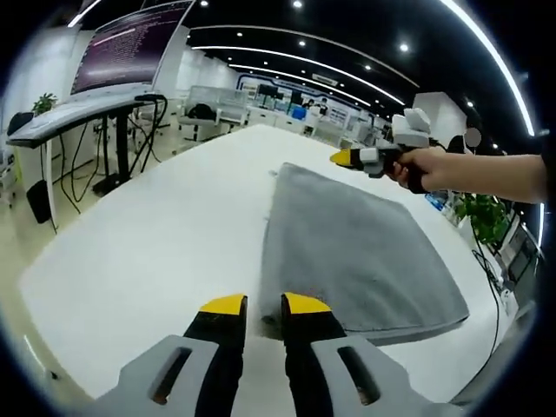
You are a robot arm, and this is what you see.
1. What distance is the point at [288, 120] from the camera at?
[1] 248 centimeters
[2] 2531 centimeters
[3] 539 centimeters
[4] 1168 centimeters
[1]
2. What distance is the point at [136, 150] from the camera at?
[1] 133 centimeters
[2] 308 centimeters
[3] 470 centimeters
[4] 202 centimeters
[4]
3. What distance is the point at [368, 266] from the camera at?
[1] 20 centimeters
[2] 33 centimeters
[1]
4. What distance is the point at [277, 206] from the camera at?
[1] 47 centimeters
[2] 27 centimeters
[2]
